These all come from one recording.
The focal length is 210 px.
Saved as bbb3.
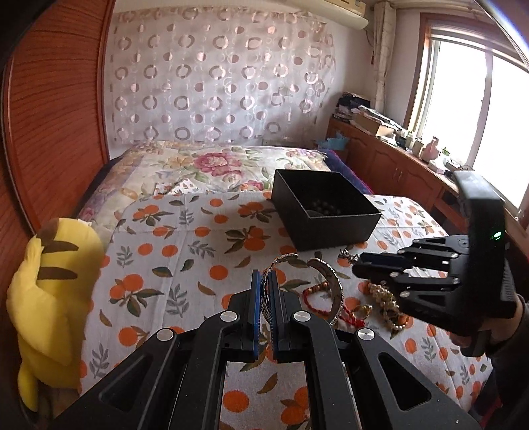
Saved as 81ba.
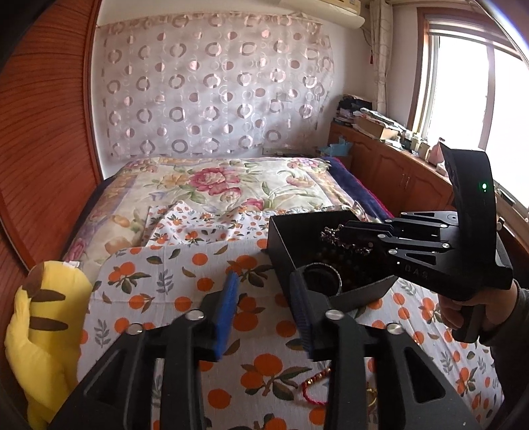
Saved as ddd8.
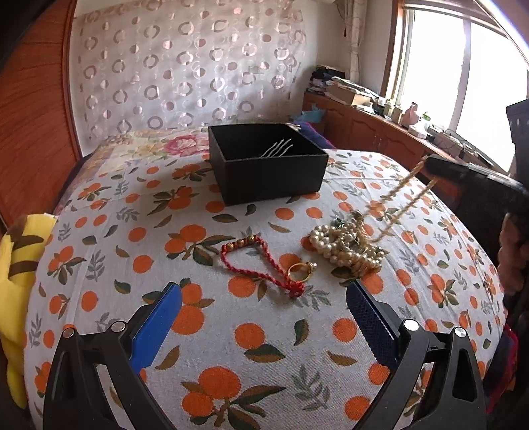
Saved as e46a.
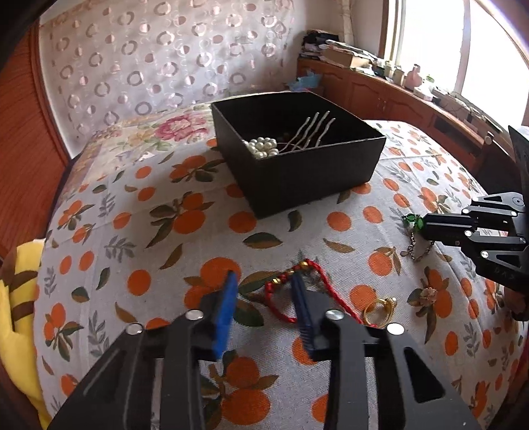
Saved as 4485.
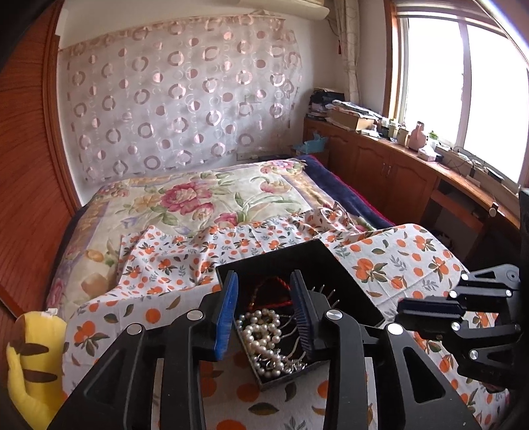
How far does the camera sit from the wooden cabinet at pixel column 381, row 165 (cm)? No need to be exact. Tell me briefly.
It's 132 cm away.
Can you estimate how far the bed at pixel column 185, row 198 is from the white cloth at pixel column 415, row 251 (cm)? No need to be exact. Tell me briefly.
It comes to 95 cm.
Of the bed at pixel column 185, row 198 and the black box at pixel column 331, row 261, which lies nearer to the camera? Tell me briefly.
Looks like the black box.
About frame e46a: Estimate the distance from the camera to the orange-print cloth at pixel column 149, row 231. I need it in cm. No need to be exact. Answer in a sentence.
The camera is 15 cm from the orange-print cloth at pixel column 149, row 231.
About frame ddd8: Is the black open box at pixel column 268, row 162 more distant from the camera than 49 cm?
no
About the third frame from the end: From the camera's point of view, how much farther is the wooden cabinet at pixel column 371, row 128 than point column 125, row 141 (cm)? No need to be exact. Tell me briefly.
37 cm behind.
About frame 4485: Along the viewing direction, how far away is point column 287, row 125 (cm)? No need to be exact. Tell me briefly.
About 199 cm.
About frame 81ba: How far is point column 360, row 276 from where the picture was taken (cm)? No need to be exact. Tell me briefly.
Point column 360, row 276 sits about 24 cm away.
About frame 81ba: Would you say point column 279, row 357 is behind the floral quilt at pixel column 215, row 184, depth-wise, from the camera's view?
no
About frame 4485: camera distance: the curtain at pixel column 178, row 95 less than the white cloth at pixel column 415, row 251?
no
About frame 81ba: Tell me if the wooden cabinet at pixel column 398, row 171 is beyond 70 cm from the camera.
yes
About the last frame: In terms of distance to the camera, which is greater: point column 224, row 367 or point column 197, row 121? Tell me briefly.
Point column 197, row 121, it's more distant.
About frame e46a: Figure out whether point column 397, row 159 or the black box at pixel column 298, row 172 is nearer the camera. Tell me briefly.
The black box at pixel column 298, row 172, it seems.
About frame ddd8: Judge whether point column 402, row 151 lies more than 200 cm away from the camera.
no
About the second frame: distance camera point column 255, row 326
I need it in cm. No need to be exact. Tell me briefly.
19 cm.
